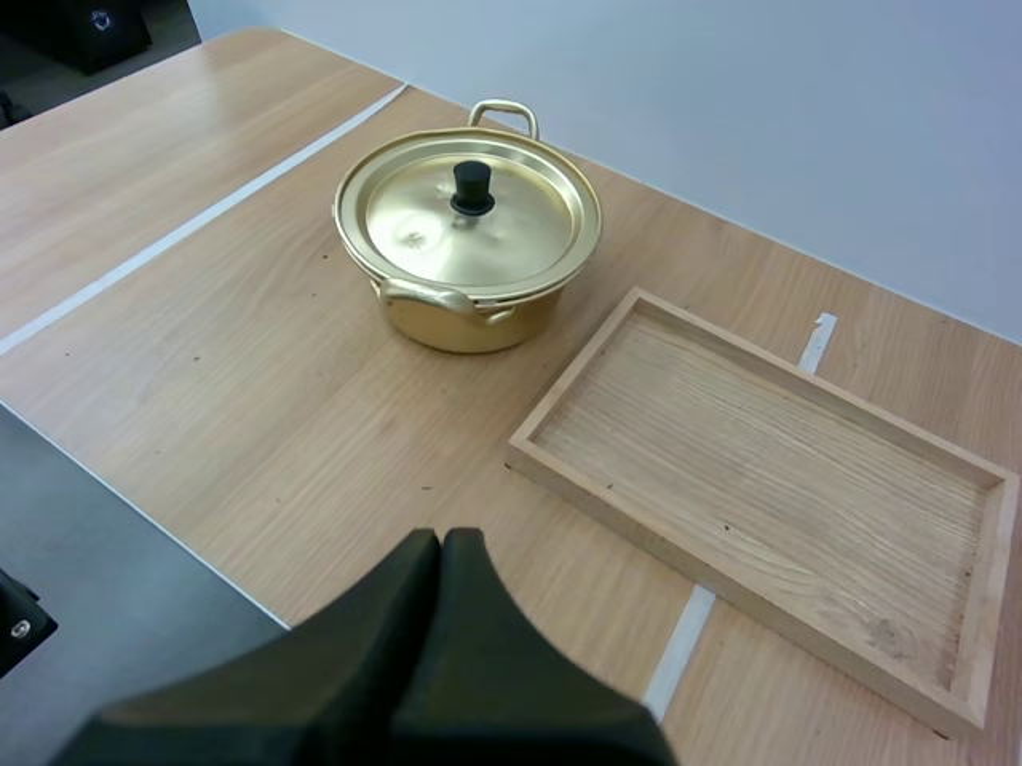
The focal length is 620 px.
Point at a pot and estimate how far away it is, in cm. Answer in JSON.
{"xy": [470, 224], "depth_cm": 38.2}
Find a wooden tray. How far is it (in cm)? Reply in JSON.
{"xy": [839, 522], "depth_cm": 35.3}
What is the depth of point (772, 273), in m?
0.490
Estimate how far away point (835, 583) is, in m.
0.332
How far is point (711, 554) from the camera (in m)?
0.324
